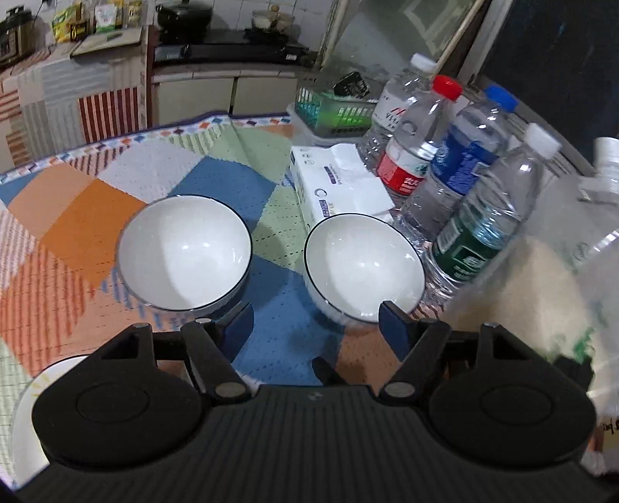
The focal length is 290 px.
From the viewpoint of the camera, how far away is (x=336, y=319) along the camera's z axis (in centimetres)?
23.2

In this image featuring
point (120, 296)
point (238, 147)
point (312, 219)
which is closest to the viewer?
point (120, 296)

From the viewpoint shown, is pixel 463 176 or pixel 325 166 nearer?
pixel 463 176

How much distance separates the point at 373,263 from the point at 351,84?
0.318 m

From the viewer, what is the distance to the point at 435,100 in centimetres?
26.3

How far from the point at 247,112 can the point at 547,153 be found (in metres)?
1.249

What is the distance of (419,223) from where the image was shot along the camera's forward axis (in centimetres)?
30.4

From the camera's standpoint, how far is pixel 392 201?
0.309m

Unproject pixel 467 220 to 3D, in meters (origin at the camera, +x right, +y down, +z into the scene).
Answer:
(0.139, -0.017, 0.233)

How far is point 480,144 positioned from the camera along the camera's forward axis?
0.222m

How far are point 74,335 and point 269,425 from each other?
0.263 metres

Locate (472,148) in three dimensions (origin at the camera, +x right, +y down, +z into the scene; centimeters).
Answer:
(14.6, -8.3, 22.7)

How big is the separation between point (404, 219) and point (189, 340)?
287 mm

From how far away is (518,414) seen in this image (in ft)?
0.137

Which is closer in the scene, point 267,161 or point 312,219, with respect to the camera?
point 312,219

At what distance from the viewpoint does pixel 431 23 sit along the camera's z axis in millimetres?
574

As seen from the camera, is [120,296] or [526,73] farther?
[526,73]

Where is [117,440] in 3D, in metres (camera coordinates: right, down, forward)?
(-0.038, 0.039, 0.036)

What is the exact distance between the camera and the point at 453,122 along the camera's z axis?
0.242 meters

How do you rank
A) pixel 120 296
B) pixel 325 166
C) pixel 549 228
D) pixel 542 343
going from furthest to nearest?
1. pixel 325 166
2. pixel 120 296
3. pixel 549 228
4. pixel 542 343

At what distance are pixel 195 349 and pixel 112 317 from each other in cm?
21.0

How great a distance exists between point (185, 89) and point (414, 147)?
3.403 feet

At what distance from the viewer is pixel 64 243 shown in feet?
0.790
